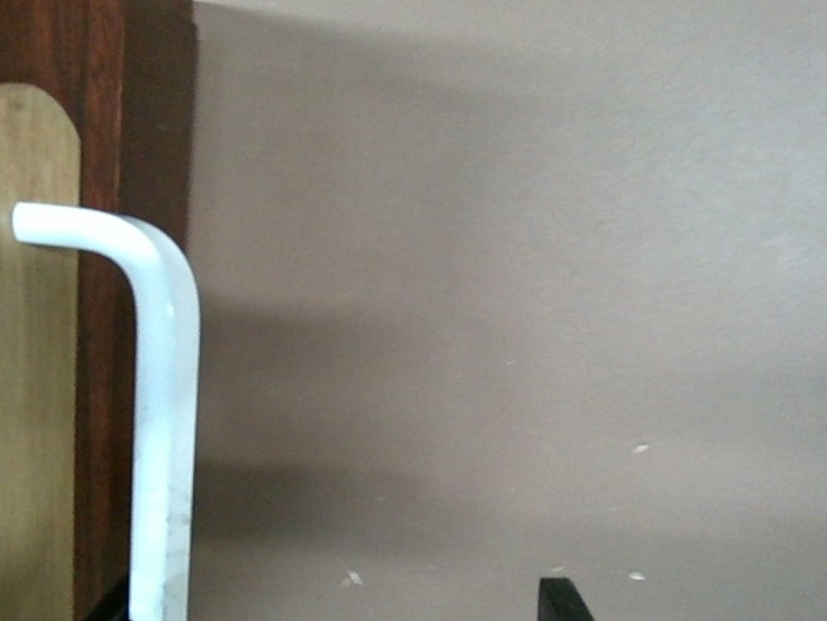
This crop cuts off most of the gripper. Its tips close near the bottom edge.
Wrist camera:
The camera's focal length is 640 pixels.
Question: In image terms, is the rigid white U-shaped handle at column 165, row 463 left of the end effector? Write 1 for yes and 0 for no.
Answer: 1

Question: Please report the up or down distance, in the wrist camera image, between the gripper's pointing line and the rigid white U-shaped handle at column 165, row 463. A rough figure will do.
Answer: Jog 5 centimeters up.

